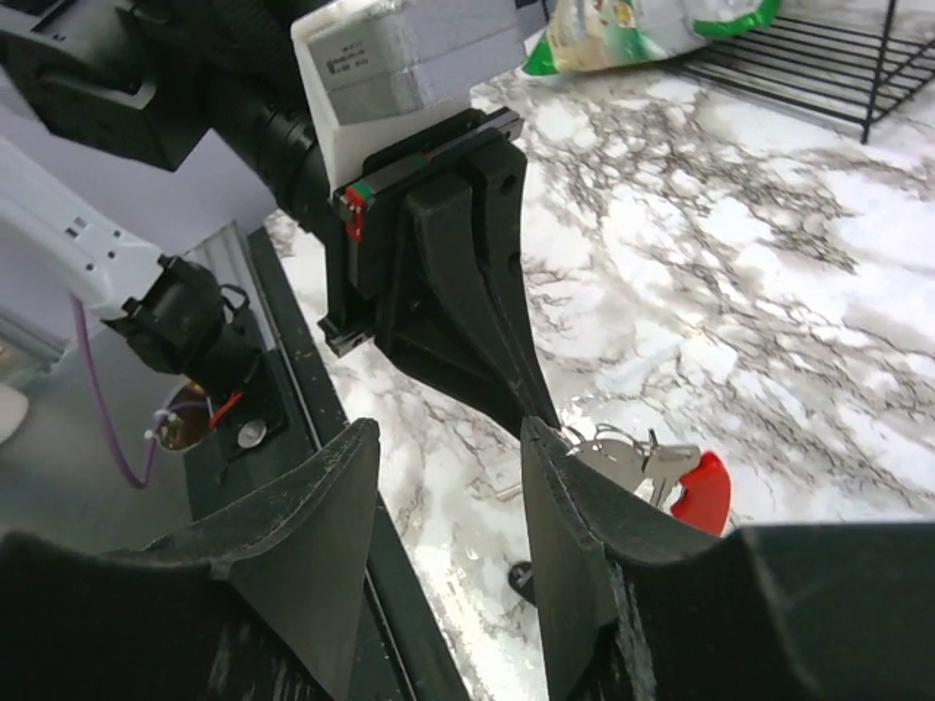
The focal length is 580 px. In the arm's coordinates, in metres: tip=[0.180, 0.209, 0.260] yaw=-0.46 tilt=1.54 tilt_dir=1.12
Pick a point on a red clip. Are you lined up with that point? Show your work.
Red clip: pixel (703, 507)
Spot straight below the gripper: (612, 632)
Gap right in the picture ≈ 0.064 m
Gap up in the picture ≈ 0.027 m
Picture right, in the arm's axes = (cos(yaw), sin(yaw)) = (cos(-0.46), sin(-0.46)) = (0.896, -0.444)
Picture up, in the arm's axes = (-sin(yaw), cos(yaw)) = (0.444, 0.896)
Move = gap right × picture right + gap up × picture up = 0.064 × (0.896, -0.444) + 0.027 × (0.444, 0.896) = (0.069, -0.004) m
New position = tip + move = (0.180, 0.209) + (0.069, -0.004) = (0.249, 0.205) m
Length of the move = √(0.069² + (-0.004)²) = 0.069 m
Lined up (within 0.02 m)? 0.069 ≥ 0.02, so no
